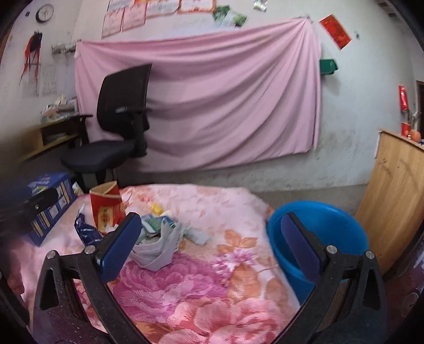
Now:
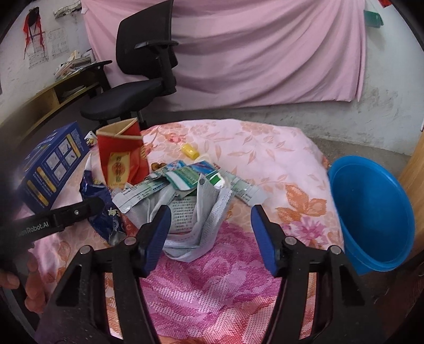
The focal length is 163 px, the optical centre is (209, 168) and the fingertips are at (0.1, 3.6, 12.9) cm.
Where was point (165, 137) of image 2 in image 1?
[138, 197]
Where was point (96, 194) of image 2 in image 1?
[89, 233]
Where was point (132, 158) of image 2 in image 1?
[114, 211]
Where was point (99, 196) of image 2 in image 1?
[92, 235]
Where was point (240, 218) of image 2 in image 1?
[190, 251]
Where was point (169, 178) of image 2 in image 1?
[142, 224]
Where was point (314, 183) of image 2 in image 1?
[248, 227]
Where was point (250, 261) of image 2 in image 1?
[196, 274]
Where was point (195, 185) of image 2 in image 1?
[159, 229]
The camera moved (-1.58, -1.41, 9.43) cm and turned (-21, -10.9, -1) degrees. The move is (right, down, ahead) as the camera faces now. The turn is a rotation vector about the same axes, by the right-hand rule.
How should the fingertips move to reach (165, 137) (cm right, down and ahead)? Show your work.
Match in image 1: (138, 197)
Lens distortion: small
Without the rotation = (138, 197) rotated by (21, 10.9, 1) degrees = (173, 136)
Disparity in x = 173 - 165 = 8 px, too small to triangulate
Estimated depth ~ 29.8 cm
Right of the camera ~ -8.3 cm
Down from the camera ~ -5.9 cm
From the fingertips = (right, down, depth) - fingertips = (-8.3, -5.9, 29.8) - (0.1, 3.6, 12.9) = (-8.4, -9.5, 16.9) cm
Between the fingers? no
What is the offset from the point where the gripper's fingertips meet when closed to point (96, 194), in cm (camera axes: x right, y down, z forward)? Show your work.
Match in image 1: (89, 233)
Lens distortion: too large to triangulate
Estimated depth ~ 16.1 cm
Right of the camera ~ -13.6 cm
Down from the camera ~ 3.1 cm
From the fingertips = (right, down, depth) - fingertips = (-13.6, 3.1, 16.1) - (0.1, 3.6, 12.9) = (-13.7, -0.5, 3.2) cm
Between the fingers? no
